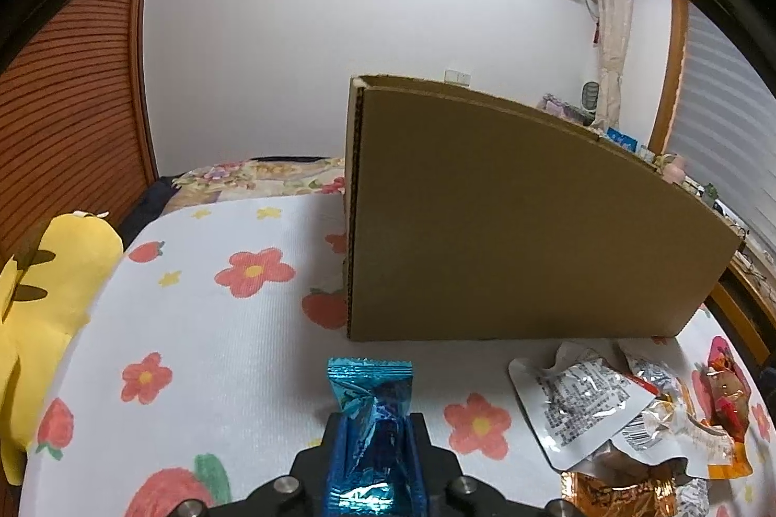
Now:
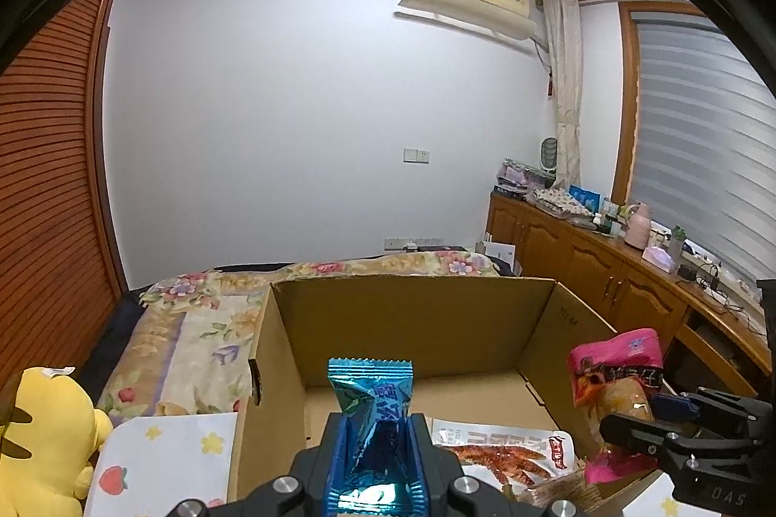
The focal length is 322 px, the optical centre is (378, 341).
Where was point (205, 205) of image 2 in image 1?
[240, 109]
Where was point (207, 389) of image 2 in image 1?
hidden
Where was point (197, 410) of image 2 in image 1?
hidden
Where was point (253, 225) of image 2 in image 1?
[287, 130]
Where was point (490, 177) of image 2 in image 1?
hidden
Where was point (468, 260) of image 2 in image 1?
hidden
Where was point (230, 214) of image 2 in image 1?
[265, 118]
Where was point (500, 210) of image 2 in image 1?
hidden
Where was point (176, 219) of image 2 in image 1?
[209, 123]
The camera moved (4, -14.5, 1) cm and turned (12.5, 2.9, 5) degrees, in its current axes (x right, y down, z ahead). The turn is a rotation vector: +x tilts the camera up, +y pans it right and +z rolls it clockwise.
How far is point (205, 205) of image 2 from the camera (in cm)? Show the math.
In image 1: (240, 109)
Lens distortion: too large to triangulate
Depth by eye ≈ 157.7 cm
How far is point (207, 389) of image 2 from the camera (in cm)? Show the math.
In image 1: hidden, so can't triangulate
Depth by eye ≈ 65.4 cm
